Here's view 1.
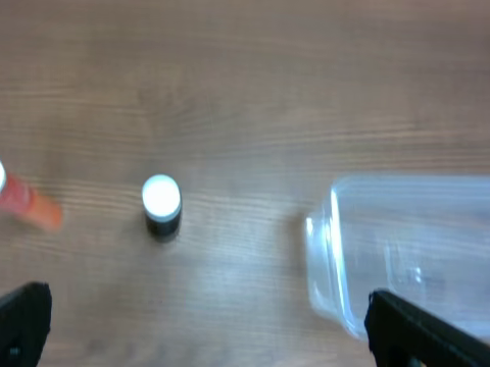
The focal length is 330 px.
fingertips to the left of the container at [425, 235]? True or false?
True

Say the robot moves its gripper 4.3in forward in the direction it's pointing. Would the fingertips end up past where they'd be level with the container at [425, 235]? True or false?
False

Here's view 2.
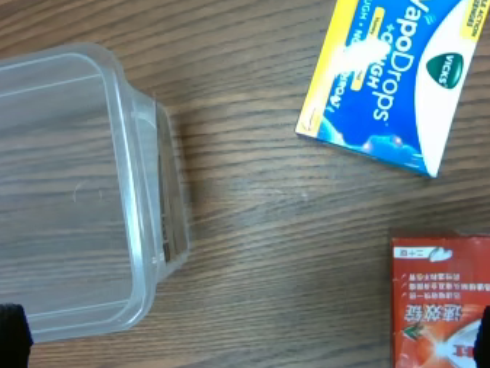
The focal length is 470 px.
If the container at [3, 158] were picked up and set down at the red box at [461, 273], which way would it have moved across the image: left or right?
Right

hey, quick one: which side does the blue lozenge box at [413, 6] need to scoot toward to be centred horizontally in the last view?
Left

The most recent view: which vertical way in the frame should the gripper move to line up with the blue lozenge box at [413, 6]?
Up

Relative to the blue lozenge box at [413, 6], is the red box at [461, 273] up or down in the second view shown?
Down

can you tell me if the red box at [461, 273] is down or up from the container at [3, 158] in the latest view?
Down

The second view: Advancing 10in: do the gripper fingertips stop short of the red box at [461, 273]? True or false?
False

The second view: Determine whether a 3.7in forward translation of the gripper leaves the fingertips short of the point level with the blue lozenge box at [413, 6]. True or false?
True

